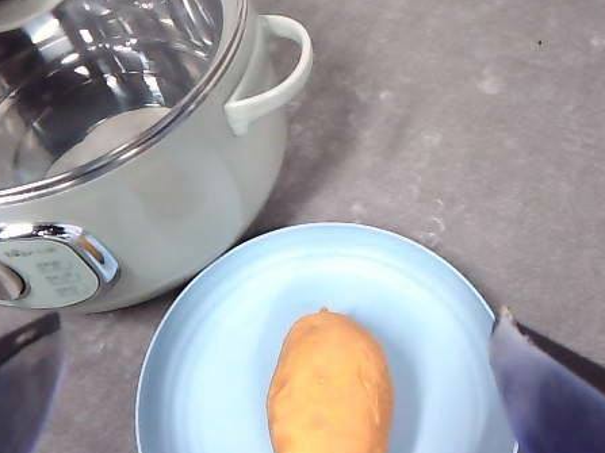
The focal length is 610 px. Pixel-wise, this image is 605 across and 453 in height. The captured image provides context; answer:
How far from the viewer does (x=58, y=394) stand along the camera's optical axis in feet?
0.356

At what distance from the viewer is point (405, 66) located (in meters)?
0.475

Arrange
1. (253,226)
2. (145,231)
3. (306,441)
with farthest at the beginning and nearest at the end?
(253,226) → (145,231) → (306,441)

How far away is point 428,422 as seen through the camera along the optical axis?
32.7 cm

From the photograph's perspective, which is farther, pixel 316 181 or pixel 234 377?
pixel 316 181

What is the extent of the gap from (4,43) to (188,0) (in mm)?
132

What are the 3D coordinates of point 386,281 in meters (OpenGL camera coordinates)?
(0.051, -0.034, -0.372)

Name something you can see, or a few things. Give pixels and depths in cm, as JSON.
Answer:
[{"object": "plate", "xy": [202, 376], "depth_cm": 35.6}]

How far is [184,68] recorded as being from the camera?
0.427 m

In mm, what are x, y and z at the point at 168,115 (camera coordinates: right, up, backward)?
(-65, 54, -290)

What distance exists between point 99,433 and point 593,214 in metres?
0.323

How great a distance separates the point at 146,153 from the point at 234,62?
6.7 centimetres

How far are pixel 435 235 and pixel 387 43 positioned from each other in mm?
184

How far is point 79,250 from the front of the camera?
0.302 meters

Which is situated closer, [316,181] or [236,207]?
[236,207]

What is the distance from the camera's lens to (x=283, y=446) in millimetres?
284

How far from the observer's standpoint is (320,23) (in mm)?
517

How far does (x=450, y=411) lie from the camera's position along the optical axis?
12.91 inches
